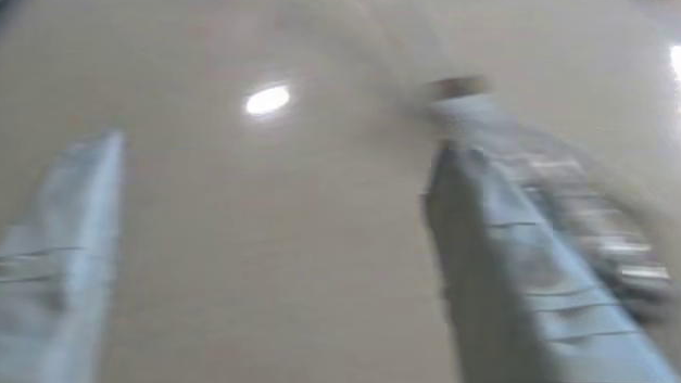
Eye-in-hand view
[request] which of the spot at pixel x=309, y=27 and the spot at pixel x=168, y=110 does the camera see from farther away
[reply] the spot at pixel x=309, y=27
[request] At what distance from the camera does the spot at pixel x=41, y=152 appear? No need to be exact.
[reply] approximately 0.42 meters
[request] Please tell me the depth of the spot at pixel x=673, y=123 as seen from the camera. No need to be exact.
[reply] approximately 0.64 meters
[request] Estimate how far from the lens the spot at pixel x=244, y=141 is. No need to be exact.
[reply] approximately 0.48 meters
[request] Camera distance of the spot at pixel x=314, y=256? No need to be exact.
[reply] approximately 0.47 meters
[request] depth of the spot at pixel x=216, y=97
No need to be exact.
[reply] approximately 0.49 meters
